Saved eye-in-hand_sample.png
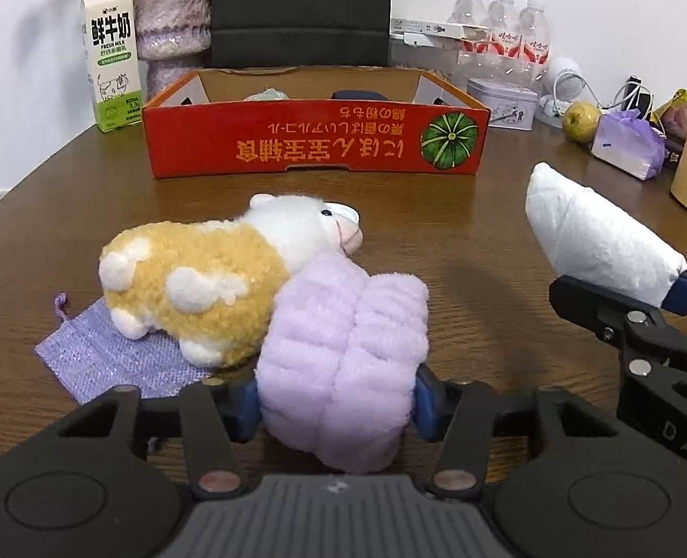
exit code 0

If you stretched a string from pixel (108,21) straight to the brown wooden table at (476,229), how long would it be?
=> Between pixel (108,21) and the brown wooden table at (476,229), the distance is 54.2 cm.
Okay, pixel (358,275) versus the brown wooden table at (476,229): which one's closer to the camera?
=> For pixel (358,275) versus the brown wooden table at (476,229), closer to the camera is pixel (358,275).
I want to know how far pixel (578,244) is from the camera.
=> In this image, the depth of pixel (578,244) is roughly 14.1 cm.
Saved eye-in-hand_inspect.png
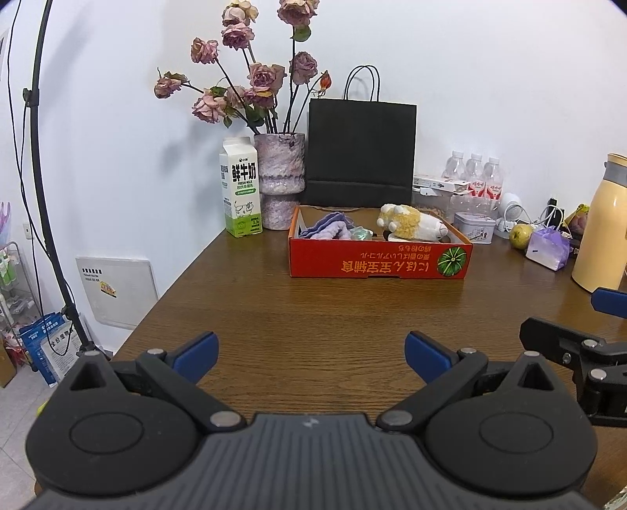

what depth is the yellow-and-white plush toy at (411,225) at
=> The z-distance from the camera to the yellow-and-white plush toy at (411,225) is 49.8 cm.
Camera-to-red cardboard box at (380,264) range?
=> The camera sees the red cardboard box at (380,264) at a depth of 48.8 cm.
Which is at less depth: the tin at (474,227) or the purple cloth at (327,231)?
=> Comparing the tin at (474,227) with the purple cloth at (327,231), the nearer to the camera is the purple cloth.
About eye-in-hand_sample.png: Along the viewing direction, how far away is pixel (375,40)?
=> The distance from the camera to pixel (375,40) comes out to 49.5 cm.
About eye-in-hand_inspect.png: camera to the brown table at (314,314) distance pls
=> The z-distance from the camera to the brown table at (314,314) is 40.7 cm.
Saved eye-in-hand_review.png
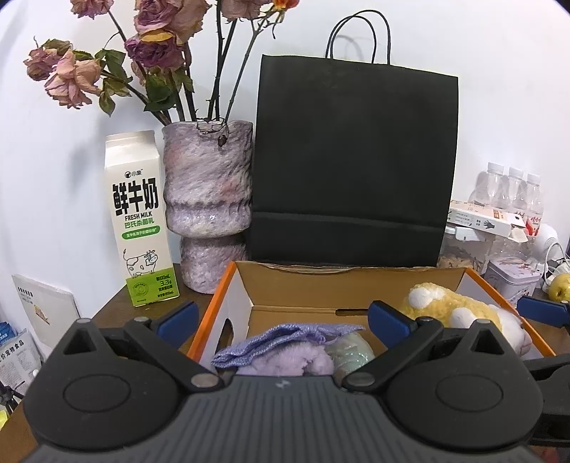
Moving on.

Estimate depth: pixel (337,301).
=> The camera depth at pixel (337,301) is 33.8 cm.
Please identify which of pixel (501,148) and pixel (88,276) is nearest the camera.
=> When pixel (501,148) and pixel (88,276) are compared by distance to the camera, the closer is pixel (501,148).
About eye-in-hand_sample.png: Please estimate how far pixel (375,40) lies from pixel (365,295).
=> The estimated distance from pixel (365,295) to pixel (375,40) is 49.0 cm.
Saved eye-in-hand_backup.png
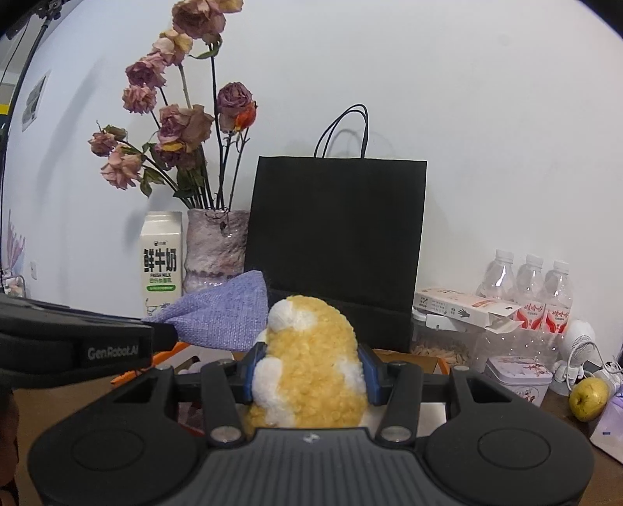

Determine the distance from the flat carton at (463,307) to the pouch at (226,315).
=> The direct distance between the flat carton at (463,307) and the pouch at (226,315) works out to 29.0 cm.
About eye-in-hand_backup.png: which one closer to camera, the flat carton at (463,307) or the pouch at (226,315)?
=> When the flat carton at (463,307) and the pouch at (226,315) are compared by distance to the camera, the closer is the pouch.
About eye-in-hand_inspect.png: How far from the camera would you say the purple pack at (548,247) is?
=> From the lens, the purple pack at (548,247) is about 53.8 cm away.
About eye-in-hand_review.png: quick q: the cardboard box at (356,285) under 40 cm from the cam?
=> yes
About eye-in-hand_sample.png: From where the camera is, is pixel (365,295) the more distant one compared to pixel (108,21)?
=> no
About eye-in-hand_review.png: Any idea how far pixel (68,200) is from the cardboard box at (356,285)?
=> The distance separating pixel (68,200) and the cardboard box at (356,285) is roughly 63.7 cm.
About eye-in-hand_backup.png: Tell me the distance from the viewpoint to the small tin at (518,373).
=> The distance from the camera to the small tin at (518,373) is 32.0 cm.
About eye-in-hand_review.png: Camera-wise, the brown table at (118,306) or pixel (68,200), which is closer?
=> Of the brown table at (118,306) and pixel (68,200), the one in front from the camera's view is the brown table at (118,306).
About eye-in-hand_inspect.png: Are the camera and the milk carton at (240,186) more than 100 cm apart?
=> no
